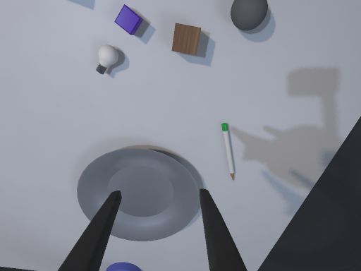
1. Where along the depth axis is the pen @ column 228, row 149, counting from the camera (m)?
about 0.342 metres
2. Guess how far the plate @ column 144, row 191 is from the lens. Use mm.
about 384 millimetres
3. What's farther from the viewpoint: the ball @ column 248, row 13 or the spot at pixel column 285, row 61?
the spot at pixel column 285, row 61
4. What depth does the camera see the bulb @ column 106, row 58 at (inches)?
about 10.3 inches
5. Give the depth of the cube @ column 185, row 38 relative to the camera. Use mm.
about 247 millimetres
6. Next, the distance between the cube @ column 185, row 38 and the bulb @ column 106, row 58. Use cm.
about 10.5 centimetres
